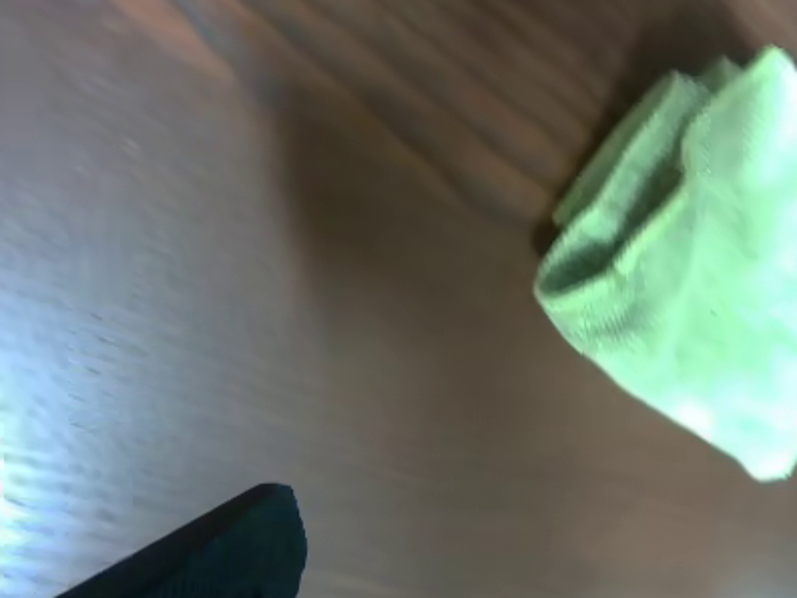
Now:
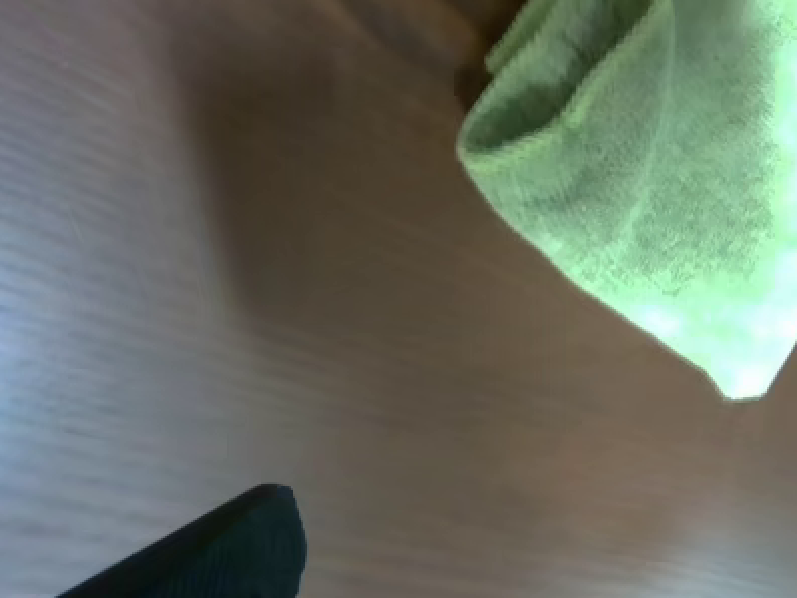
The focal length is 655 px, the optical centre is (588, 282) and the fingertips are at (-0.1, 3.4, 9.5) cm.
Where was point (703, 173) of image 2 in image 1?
[727, 300]
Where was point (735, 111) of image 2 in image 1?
[751, 249]
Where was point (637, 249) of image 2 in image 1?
[675, 363]
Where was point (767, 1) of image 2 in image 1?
[771, 169]
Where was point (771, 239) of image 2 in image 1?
[785, 350]
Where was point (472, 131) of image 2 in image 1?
[546, 278]
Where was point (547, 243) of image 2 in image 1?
[604, 361]
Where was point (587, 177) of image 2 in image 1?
[634, 310]
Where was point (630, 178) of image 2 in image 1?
[668, 308]
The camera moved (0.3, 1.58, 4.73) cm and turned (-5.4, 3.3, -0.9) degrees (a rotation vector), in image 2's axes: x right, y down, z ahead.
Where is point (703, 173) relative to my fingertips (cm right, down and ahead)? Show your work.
Match in image 1: (727, 300)
Lens distortion: small
With the camera's turn undone = (727, 300) rotated by (5.4, -3.3, 0.9) degrees = (688, 240)
Shift in y = 240 − 173 = 67 px
Pixels from centre = 240 − 282 = -42 px
Depth = (focal length × move down − pixels from centre × move ahead) ÷ shift = (655 × 1.58 − (-42) × 4.73) ÷ 67 = (1034.9 − (-198.66)) ÷ 67 = 1233.56 ÷ 67 = 18.4 cm
Right of the camera = (x − centre x) × depth ÷ focal length = (703 − 588) × 18.4 ÷ 655 = 3.2 cm
Down from the camera = (y − centre y) × depth ÷ focal length = (173 − 282) × 18.4 ÷ 655 = -3.1 cm
From the fingertips = (right, down, depth) − fingertips = (3.2, -3.1, 18.4) − (-0.1, 3.4, 9.5) = (3.3, -6.5, 8.9) cm
Between the fingers? no
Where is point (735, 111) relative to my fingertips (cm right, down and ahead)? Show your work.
Match in image 1: (751, 249)
Lens distortion: small
With the camera's turn undone = (751, 249) rotated by (5.4, -3.3, 0.9) degrees = (714, 190)
Shift in y = 190 − 111 = 79 px
Pixels from centre = 190 − 282 = -92 px
Depth = (focal length × move down − pixels from centre × move ahead) ÷ shift = (655 × 1.58 − (-92) × 4.73) ÷ 79 = (1034.9 − (-435.16)) ÷ 79 = 1470.06 ÷ 79 = 18.6 cm
Right of the camera = (x − centre x) × depth ÷ focal length = (735 − 588) × 18.6 ÷ 655 = 4.2 cm
Down from the camera = (y − centre y) × depth ÷ focal length = (111 − 282) × 18.6 ÷ 655 = -4.9 cm
From the fingertips = (right, down, depth) − fingertips = (4.2, -4.9, 18.6) − (-0.1, 3.4, 9.5) = (4.3, -8.3, 9.1) cm
Between the fingers? no
